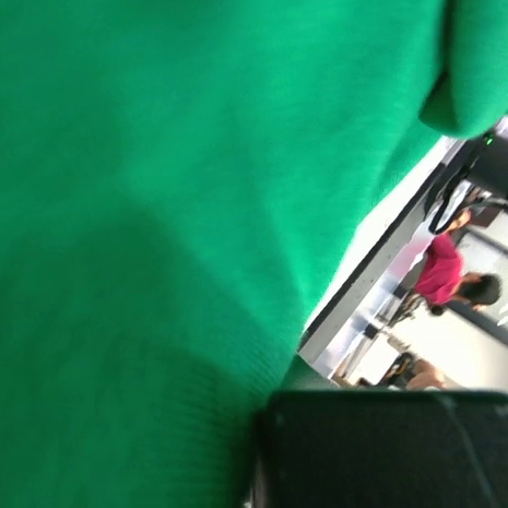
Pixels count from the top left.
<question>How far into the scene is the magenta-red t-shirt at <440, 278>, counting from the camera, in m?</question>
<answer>2.555 metres.</answer>
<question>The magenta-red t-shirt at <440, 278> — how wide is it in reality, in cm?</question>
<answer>About 20.9 centimetres, judging by the image.</answer>
